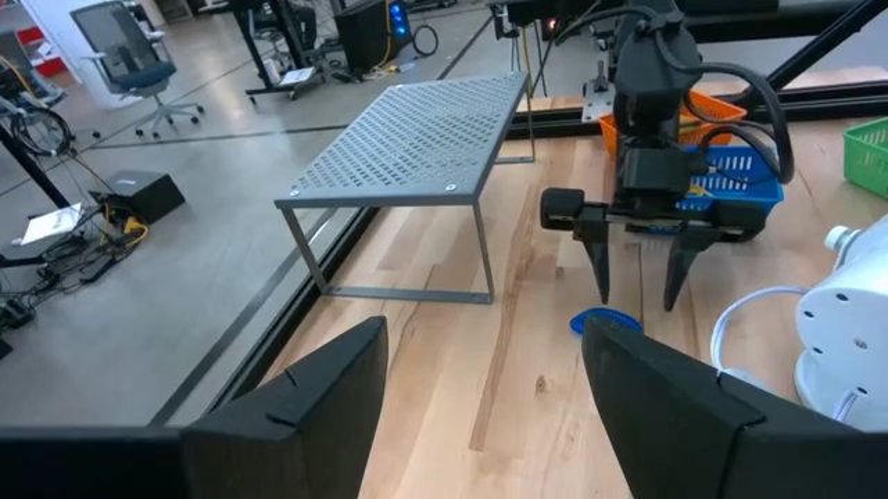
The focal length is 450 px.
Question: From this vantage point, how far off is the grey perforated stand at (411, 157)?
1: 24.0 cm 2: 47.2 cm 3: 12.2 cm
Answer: 2

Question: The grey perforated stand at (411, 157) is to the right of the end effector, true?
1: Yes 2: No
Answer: 2

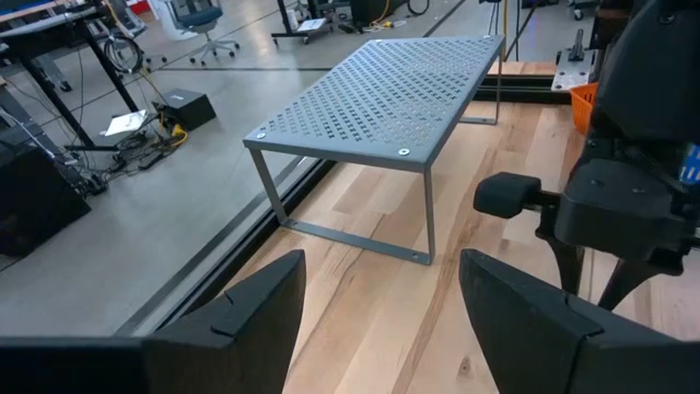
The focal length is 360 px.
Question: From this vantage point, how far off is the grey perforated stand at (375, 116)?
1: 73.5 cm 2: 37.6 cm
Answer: 2

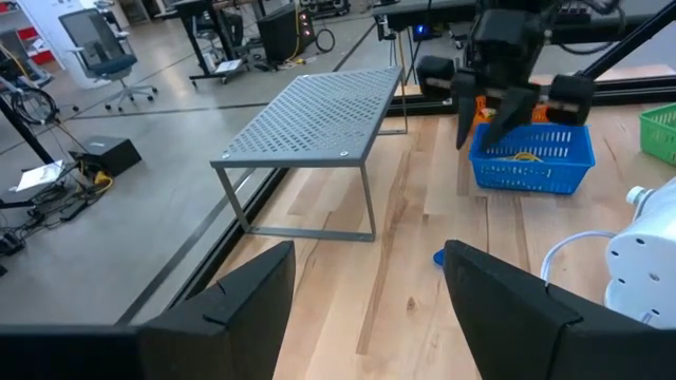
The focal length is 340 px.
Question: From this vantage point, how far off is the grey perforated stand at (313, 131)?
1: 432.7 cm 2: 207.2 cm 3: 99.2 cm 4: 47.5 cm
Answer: 4

